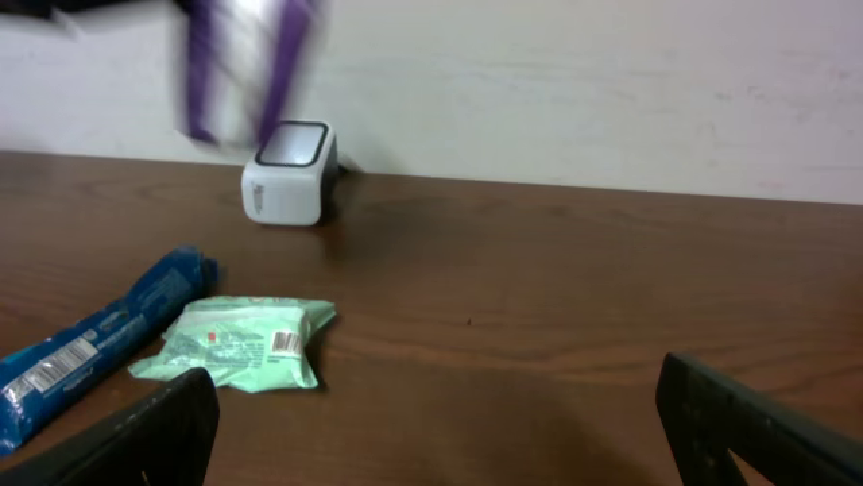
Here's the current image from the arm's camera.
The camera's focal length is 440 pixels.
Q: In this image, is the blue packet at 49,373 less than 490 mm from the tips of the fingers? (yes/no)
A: Yes
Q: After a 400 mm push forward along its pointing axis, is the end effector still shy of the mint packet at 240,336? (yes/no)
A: No
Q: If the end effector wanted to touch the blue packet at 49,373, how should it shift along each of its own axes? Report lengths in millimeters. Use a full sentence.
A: The fingertips will meet the blue packet at 49,373 after a gripper-frame move of 241 mm to the left, 119 mm down and 141 mm forward.
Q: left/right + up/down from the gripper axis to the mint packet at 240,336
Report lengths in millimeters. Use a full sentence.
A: The in-plane displacement from the gripper axis to the mint packet at 240,336 amounts to 130 mm to the left and 113 mm down.
